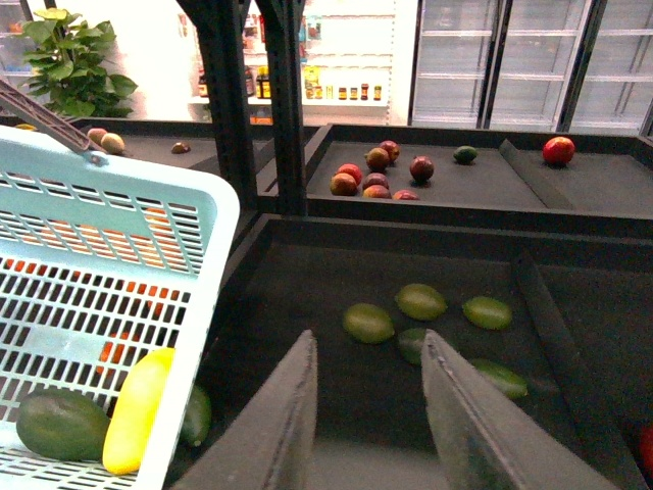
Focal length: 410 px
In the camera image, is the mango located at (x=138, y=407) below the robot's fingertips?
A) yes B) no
A
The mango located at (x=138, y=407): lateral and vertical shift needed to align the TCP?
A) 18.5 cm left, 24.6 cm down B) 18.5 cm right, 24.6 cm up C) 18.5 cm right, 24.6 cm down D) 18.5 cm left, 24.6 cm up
A
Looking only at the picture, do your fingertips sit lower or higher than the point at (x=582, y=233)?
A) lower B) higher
A
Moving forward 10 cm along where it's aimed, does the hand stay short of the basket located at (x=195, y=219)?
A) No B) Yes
B
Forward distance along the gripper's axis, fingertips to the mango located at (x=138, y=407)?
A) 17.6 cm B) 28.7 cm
A
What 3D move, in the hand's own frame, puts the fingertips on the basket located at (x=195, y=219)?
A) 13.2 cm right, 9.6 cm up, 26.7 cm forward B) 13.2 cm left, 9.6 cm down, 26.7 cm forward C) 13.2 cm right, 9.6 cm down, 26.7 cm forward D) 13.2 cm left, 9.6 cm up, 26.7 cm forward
B
